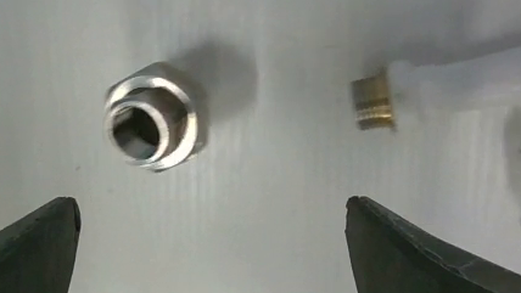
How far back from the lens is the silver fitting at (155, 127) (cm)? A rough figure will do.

20

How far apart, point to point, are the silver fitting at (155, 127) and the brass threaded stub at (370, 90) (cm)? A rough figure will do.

8

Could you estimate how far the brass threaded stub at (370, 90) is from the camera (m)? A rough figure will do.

0.19

